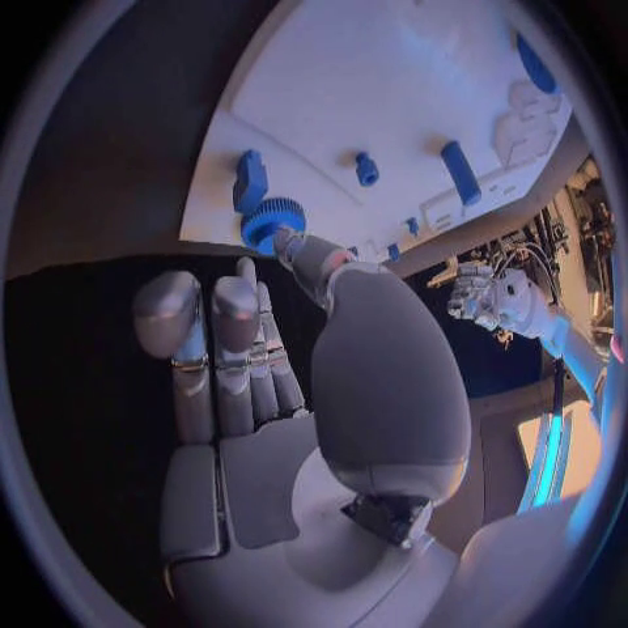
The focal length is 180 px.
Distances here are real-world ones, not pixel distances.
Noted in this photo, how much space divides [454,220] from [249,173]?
0.310 m

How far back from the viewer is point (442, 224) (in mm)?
218

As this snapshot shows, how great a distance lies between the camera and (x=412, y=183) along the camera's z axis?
12.8 cm

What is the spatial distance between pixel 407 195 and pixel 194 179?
18.5 centimetres

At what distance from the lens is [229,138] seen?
0.070 metres

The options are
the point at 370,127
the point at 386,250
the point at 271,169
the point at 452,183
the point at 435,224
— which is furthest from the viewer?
the point at 386,250

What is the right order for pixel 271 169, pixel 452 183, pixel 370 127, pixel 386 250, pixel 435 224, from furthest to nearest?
pixel 386 250, pixel 435 224, pixel 452 183, pixel 271 169, pixel 370 127

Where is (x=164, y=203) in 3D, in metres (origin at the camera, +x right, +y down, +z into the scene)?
(-0.105, -0.064, 0.092)

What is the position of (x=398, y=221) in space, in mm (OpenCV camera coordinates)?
(120, -99, 208)

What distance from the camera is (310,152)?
82 millimetres

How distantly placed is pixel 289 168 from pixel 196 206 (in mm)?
70

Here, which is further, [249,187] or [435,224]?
[435,224]

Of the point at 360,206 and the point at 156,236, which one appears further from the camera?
the point at 360,206

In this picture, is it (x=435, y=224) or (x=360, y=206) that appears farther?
(x=435, y=224)

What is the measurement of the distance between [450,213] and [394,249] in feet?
0.367

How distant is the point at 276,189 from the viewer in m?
0.116

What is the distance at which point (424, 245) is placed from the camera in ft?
1.100

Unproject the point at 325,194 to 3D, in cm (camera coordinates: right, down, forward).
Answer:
(1.3, -7.8, 13.2)

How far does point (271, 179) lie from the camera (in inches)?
4.19

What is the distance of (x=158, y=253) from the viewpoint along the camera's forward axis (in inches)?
5.26

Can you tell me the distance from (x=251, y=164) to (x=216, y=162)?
0.024 metres

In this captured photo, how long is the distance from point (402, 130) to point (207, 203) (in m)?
0.133

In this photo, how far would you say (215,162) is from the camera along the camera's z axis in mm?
81
